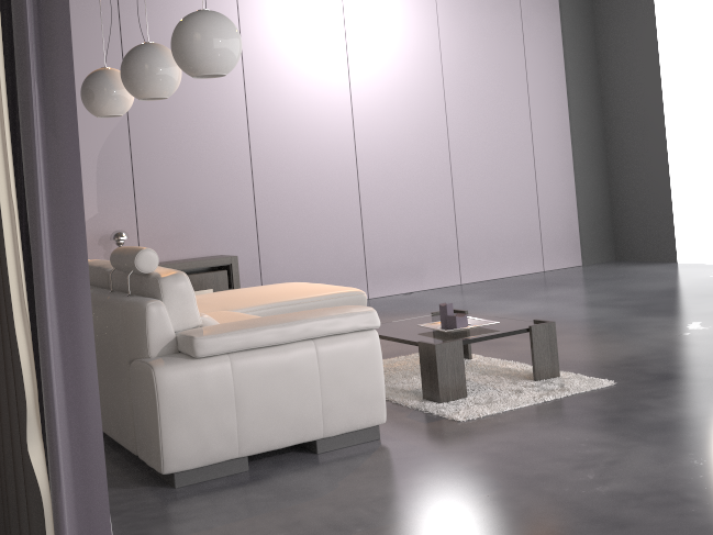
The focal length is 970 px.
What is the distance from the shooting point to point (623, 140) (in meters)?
9.79

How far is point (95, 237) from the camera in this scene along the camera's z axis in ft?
25.0

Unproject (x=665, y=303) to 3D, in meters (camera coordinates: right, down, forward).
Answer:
(2.19, 0.26, 6.85)

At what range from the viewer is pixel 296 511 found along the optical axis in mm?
3240

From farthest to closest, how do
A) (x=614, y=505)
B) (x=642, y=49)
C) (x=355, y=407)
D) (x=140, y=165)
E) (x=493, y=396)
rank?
(x=642, y=49), (x=140, y=165), (x=493, y=396), (x=355, y=407), (x=614, y=505)

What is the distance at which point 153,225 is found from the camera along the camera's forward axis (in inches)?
308

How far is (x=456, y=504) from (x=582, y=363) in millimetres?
2162

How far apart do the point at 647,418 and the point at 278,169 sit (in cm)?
496

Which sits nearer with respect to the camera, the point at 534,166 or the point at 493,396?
the point at 493,396

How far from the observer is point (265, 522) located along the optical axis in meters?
3.17

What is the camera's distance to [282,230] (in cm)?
834

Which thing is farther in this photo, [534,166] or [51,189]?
[534,166]

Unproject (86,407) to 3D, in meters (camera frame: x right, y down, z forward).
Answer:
(-0.52, 0.26, 1.92)

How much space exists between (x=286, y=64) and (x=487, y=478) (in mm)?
5605

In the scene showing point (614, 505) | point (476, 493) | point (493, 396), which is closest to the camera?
point (614, 505)

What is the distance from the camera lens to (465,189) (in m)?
9.20

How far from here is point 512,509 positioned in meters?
3.05

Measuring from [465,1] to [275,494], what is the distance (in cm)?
673

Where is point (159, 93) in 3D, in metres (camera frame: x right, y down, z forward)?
(-1.00, -0.88, 4.91)

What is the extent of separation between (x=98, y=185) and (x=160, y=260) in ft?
2.54

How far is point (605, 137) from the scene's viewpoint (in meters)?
10.0

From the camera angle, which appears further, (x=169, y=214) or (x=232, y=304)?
(x=169, y=214)

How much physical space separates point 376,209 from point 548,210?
198 cm
